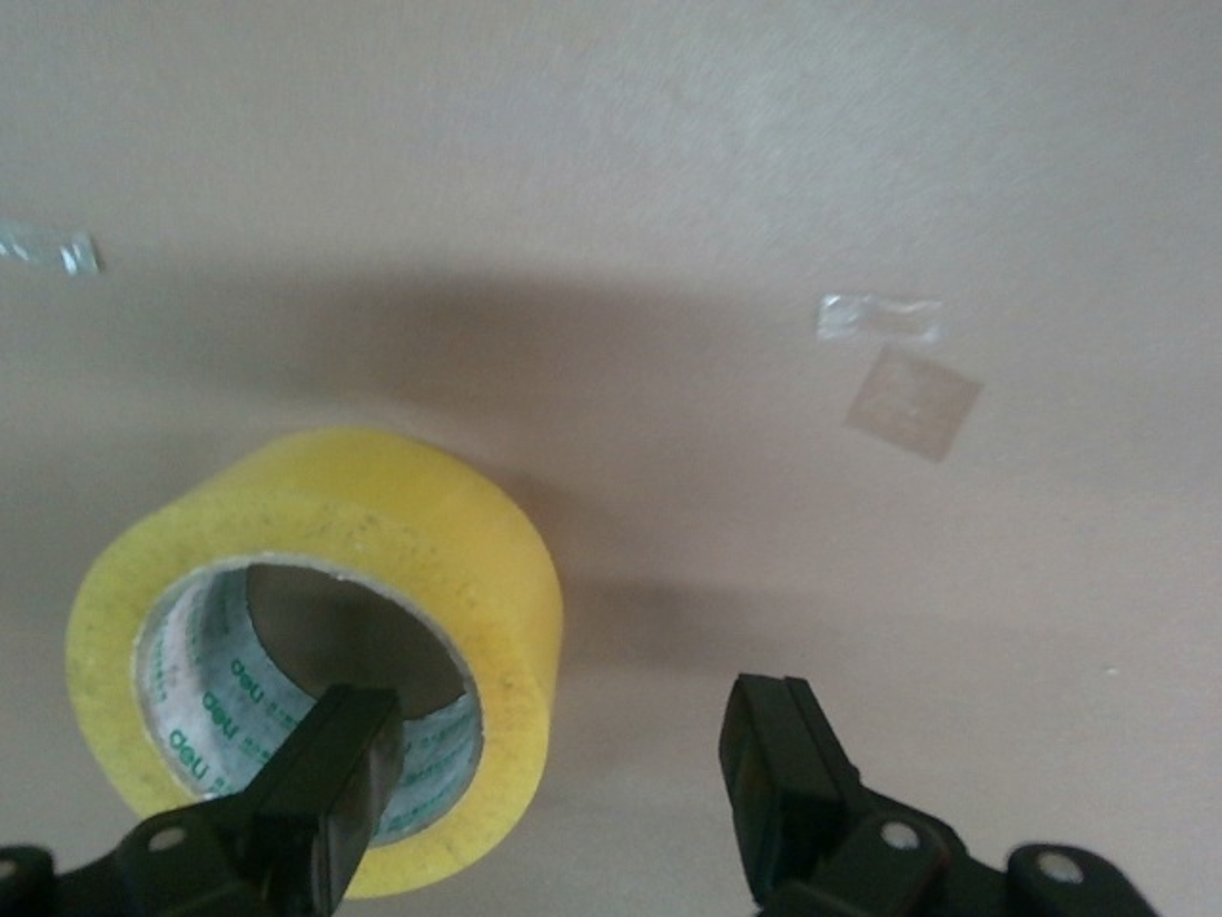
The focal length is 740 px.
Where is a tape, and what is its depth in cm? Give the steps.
Position in the image: (358, 524)
Edge pixels: (99, 559), (549, 731)
Span in the image = sqrt((549 - 99)^2 + (731 - 559)^2) = 482 px
Actual span: about 10.1 cm
Distance = focal length * actual span / span in the image = 740 * 10.1 / 482 = 15.5 cm
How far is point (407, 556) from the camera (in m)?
0.152
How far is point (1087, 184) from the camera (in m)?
0.177
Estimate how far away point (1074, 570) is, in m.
0.209
